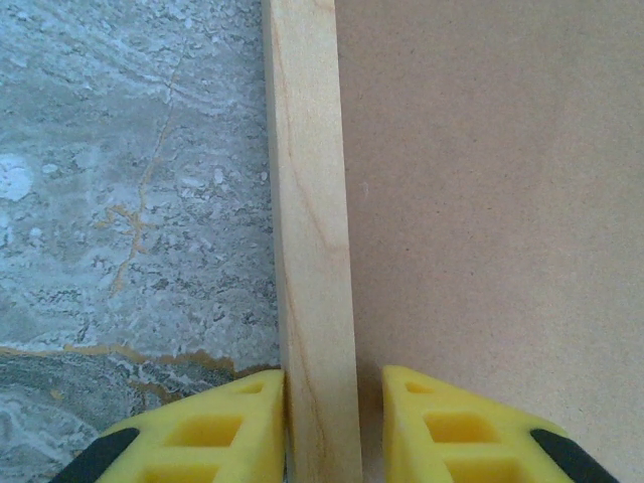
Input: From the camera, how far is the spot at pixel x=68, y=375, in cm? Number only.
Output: 8.6
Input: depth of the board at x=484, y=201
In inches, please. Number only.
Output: 4.4
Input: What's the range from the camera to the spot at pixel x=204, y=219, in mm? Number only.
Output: 95
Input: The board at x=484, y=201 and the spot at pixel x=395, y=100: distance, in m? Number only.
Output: 0.038
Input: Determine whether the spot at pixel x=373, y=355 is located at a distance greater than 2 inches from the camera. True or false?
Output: True.
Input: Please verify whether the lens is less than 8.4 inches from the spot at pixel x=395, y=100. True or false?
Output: True.
